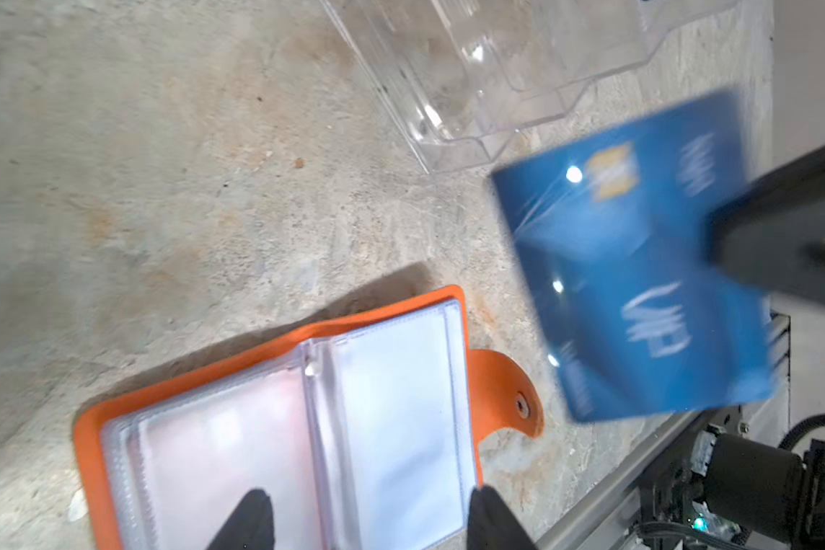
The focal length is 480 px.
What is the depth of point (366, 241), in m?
0.20
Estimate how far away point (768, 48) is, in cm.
53.1
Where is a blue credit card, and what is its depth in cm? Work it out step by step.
Location: (655, 329)
Opposite edges: (612, 129), (655, 413)
Apparent size = sqrt((655 - 612)^2 + (413 - 129)^2) = 287 px
Actual size ≈ 7.5 cm
Depth = focal length * actual size / apparent size = 480 * 7.5 / 287 = 12.5 cm
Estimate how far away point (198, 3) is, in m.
0.15
